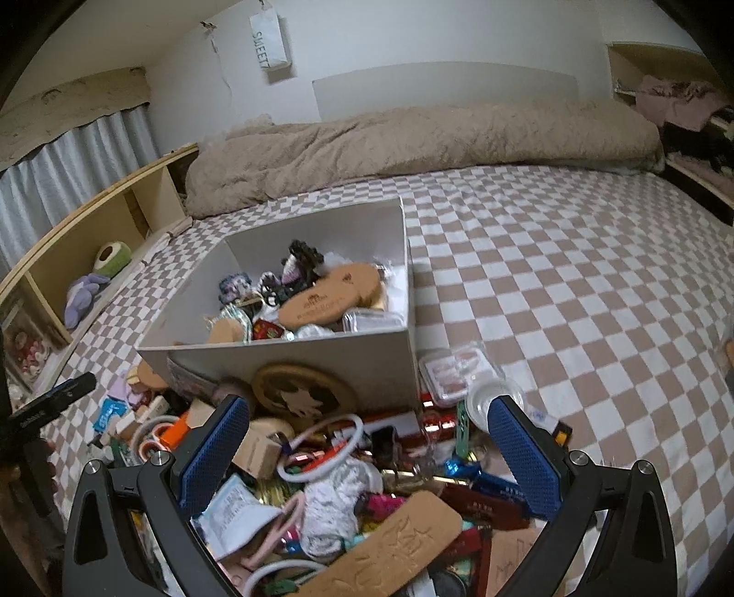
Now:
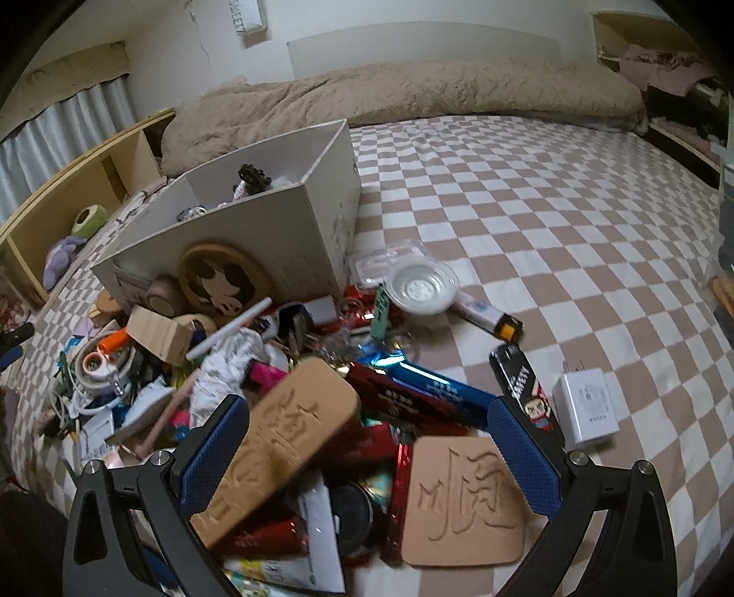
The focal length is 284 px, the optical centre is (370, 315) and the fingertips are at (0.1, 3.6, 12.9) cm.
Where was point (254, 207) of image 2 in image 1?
[349, 342]
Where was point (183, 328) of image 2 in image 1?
[272, 446]
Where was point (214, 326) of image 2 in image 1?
[292, 430]
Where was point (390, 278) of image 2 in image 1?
[470, 398]
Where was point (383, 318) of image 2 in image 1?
[465, 437]
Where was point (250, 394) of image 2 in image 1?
[365, 517]
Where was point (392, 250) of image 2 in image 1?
[457, 353]
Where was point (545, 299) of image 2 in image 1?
[589, 400]
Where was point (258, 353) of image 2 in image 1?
[363, 479]
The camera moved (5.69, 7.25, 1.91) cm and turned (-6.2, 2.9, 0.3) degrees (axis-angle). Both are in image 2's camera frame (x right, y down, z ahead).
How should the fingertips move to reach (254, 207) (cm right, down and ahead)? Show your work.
In image 1: (349, 342)
Lens distortion: too large to triangulate
Estimated depth ~ 17.5 cm
Right of the camera ~ -8.0 cm
Down from the camera ~ -7.5 cm
From the fingertips = (right, down, depth) - fingertips = (-8.0, -7.5, 17.5) - (0.1, 3.6, 12.9) = (-8.1, -11.1, 4.6) cm
Would the fingertips close on that exact spot? no
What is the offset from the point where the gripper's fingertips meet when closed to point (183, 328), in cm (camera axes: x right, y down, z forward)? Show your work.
In image 1: (272, 446)
Lens distortion: too large to triangulate
Estimated depth ~ 18.4 cm
Right of the camera ~ -14.4 cm
Down from the camera ~ 1.0 cm
From the fingertips = (right, down, depth) - fingertips = (-14.4, 1.0, 18.4) - (0.1, 3.6, 12.9) = (-14.5, -2.6, 5.5) cm
Would the fingertips close on that exact spot? no
